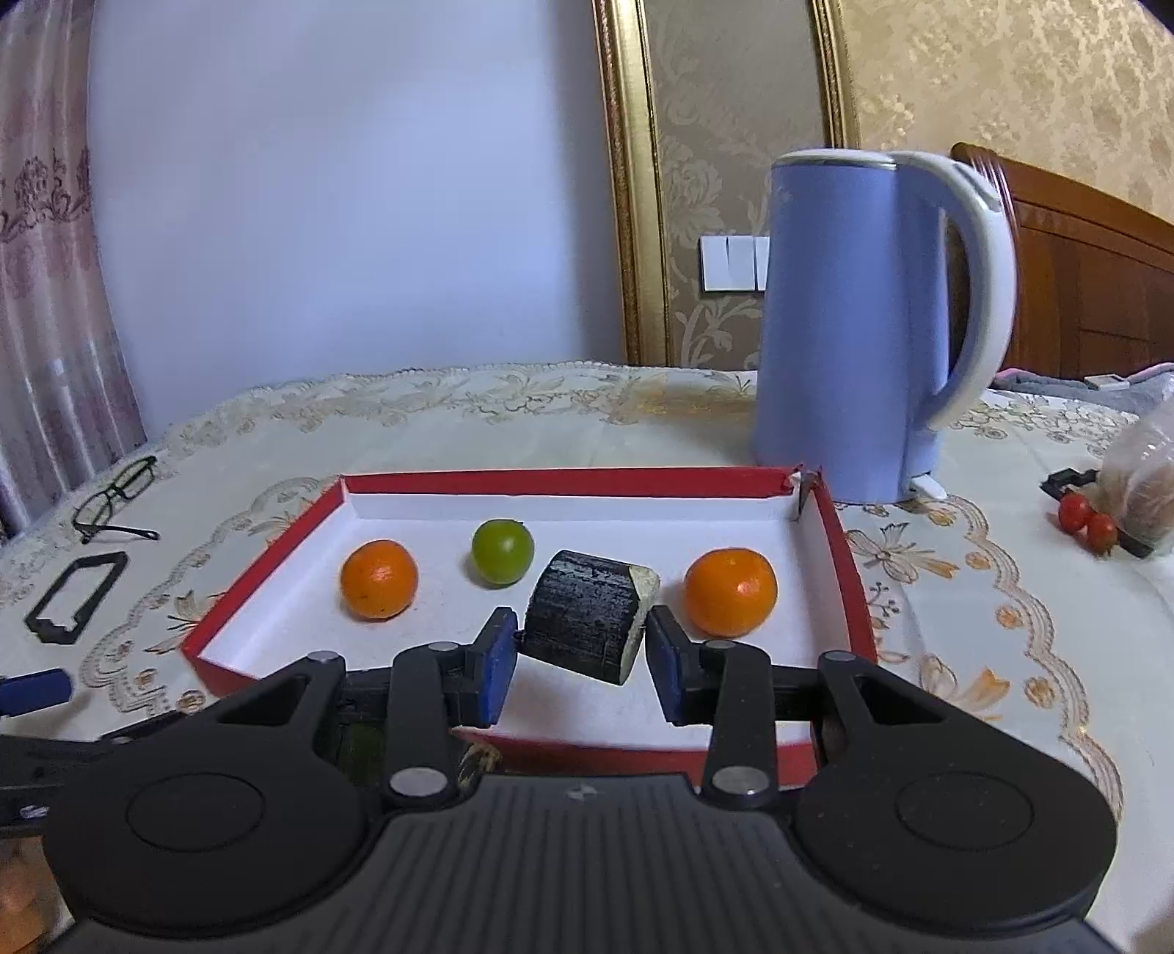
* **blue kettle pixel:** column 866, row 331
* **green lime pixel:** column 503, row 552
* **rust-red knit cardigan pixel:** Not in the image
* **pixel of the red box:** column 844, row 558
